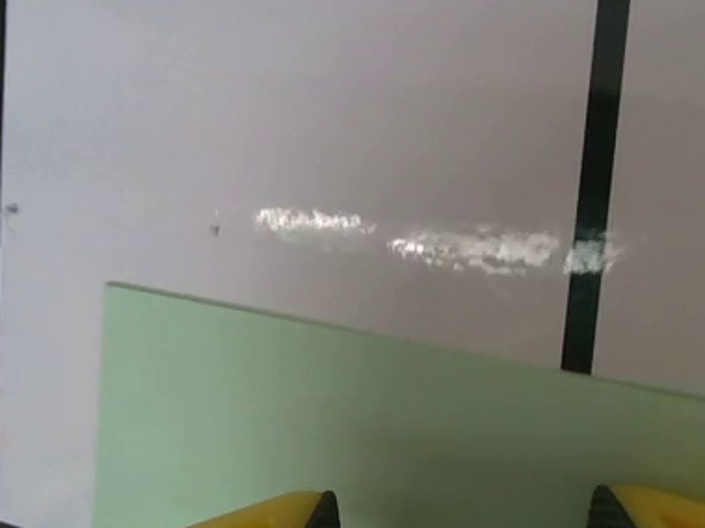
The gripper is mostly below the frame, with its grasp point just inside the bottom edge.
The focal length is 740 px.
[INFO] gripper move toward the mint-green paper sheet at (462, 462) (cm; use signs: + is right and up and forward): (-0.1, 0.3, 0.9)
